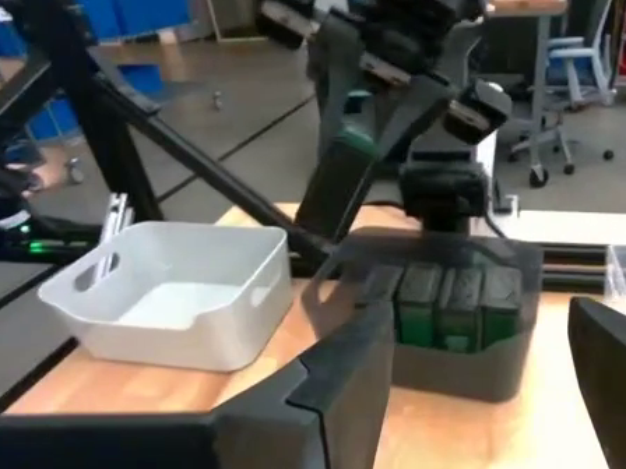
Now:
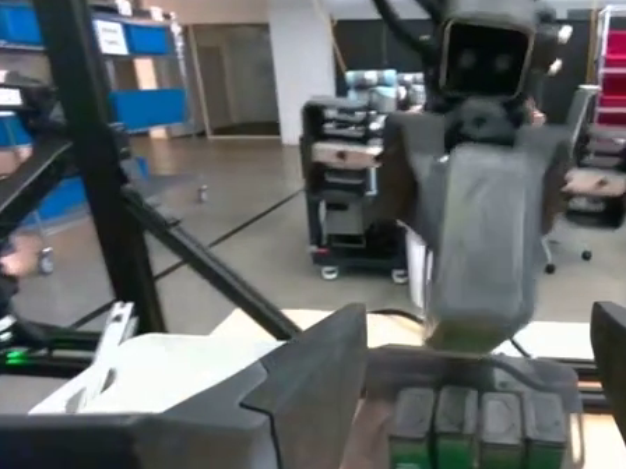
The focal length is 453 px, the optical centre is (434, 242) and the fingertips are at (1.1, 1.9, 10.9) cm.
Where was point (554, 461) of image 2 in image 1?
[505, 325]
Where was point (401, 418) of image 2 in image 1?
[368, 289]
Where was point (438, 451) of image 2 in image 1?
[401, 317]
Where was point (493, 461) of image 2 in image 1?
[452, 325]
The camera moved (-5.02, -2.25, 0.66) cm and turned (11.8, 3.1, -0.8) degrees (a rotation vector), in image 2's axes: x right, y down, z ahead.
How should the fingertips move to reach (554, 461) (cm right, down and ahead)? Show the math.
Same point in image 1: (505, 325)
Lens distortion: small
Corrected for the turn = (505, 325) rotated by (-11.8, -3.1, 0.8) degrees = (482, 427)
Parallax in x = 482 - 554 = -72 px
Pixels from centre = 482 - 434 = 48 px
Depth = (focal length * move right - pixels from centre * move ahead) / parallax = (453 * (-5.02) - 48 * 0.66) / (-72) = (-2274.06 - 31.68) / (-72) = -2305.74 / (-72) = 32.0 cm
Right of the camera: about 8.5 cm
Down from the camera: about 15.6 cm
Offset = (right, down, depth) - fingertips = (8.5, 15.6, 32.0) - (1.1, 1.9, 10.9) = (7.4, 13.7, 21.1) cm
Between the fingers? no
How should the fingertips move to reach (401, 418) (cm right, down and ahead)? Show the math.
Same point in image 1: (368, 289)
Lens distortion: small
Corrected for the turn = (368, 289) rotated by (-11.8, -3.1, 0.8) degrees = (338, 387)
Parallax in x = 338 - 401 = -63 px
Pixels from centre = 338 - 434 = -96 px
Depth = (focal length * move right - pixels from centre * move ahead) / parallax = (453 * (-5.02) - (-96) * 0.66) / (-63) = (-2274.06 - (-63.36)) / (-63) = -2210.7 / (-63) = 35.1 cm
Right of the camera = (x - centre x) * depth / focal length = (401 - 434) * 35.1 / 453 = -2.6 cm
Down from the camera = (y - centre y) * depth / focal length = (418 - 242) * 35.1 / 453 = 13.6 cm
Offset = (right, down, depth) - fingertips = (-2.6, 13.6, 35.1) - (1.1, 1.9, 10.9) = (-3.7, 11.7, 24.2) cm
Between the fingers? no
